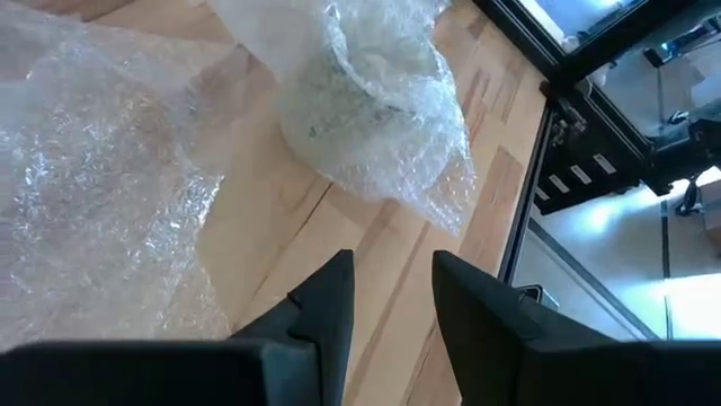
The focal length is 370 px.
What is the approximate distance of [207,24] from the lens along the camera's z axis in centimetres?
29.4

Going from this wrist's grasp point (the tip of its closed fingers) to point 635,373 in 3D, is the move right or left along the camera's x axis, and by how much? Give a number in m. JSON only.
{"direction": "right", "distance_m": 0.018}

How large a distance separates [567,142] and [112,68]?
0.637m

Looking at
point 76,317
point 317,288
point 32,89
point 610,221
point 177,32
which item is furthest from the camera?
point 610,221

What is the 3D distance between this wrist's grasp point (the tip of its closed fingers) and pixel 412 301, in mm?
201

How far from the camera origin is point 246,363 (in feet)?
0.112

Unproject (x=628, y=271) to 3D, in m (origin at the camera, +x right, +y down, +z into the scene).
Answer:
(1.438, 0.353, 1.963)

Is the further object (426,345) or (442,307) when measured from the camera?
(426,345)

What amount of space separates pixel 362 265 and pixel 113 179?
0.177 metres

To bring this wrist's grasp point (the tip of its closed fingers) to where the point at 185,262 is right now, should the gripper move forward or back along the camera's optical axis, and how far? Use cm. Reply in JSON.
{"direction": "forward", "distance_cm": 11.5}

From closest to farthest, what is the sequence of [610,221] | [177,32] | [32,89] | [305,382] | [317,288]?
[305,382]
[317,288]
[32,89]
[177,32]
[610,221]

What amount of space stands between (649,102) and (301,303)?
12.711ft

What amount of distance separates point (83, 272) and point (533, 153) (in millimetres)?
475

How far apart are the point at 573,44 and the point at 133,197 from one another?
63.1 cm

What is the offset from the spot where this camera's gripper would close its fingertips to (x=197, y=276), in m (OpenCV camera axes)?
(-0.113, 0.025, 0.116)

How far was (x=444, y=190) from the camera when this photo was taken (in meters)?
0.361

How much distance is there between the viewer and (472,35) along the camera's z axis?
0.499m

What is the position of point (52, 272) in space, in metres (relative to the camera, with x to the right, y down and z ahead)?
(-0.165, 0.035, 0.191)

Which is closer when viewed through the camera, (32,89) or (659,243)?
(32,89)

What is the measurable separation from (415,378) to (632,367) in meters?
0.264

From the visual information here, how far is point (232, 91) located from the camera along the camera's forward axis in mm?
283

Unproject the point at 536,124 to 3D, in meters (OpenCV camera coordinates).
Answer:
(0.239, -0.113, 0.502)

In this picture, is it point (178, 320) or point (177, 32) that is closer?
point (178, 320)

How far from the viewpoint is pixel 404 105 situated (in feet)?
0.748

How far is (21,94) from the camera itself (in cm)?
21.2

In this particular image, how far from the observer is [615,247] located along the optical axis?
6.531ft

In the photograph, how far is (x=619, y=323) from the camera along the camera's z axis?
175.3cm
